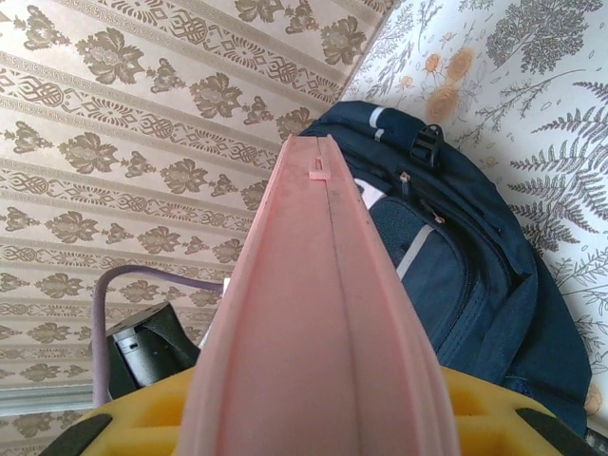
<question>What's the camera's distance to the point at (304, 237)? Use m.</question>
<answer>Around 0.095 m</answer>
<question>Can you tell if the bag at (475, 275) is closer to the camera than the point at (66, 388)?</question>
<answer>Yes</answer>
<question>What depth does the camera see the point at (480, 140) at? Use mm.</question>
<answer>Around 345 mm</answer>
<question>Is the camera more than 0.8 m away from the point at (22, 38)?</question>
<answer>No</answer>
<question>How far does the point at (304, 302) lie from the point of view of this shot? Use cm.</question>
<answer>Around 7.2 cm</answer>
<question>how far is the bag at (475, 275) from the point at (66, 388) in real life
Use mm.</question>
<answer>Around 953 mm</answer>
